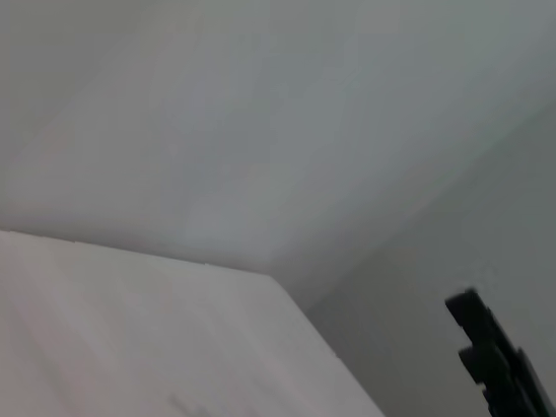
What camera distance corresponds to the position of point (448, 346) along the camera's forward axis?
88.6 centimetres

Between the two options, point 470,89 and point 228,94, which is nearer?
point 228,94

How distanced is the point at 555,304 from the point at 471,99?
29.7 centimetres

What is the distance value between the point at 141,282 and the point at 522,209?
577 mm

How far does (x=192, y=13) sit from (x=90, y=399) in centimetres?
25.8

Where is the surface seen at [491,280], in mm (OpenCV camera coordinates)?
(300, 102, 881)

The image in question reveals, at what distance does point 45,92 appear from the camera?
39.0 cm

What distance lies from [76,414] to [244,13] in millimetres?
291

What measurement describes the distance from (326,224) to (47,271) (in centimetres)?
43.1

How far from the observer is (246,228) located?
0.691 metres

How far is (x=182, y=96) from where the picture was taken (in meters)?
0.473

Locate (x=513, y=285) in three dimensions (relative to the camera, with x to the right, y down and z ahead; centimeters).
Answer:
(32.5, 10.7, 86.7)

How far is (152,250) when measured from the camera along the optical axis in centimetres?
60.5

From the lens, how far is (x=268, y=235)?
0.735m

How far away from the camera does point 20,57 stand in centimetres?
36.0

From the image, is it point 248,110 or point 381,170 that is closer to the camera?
point 248,110

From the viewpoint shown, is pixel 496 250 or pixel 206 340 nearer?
pixel 206 340

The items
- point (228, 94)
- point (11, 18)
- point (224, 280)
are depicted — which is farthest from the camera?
point (224, 280)

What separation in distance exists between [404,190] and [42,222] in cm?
54.5

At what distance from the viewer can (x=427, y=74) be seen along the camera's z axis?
683 millimetres

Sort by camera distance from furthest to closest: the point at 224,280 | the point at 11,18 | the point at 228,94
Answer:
1. the point at 224,280
2. the point at 228,94
3. the point at 11,18

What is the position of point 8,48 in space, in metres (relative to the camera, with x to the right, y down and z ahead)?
(-0.152, -0.091, 0.350)

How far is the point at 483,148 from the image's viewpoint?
0.916 m
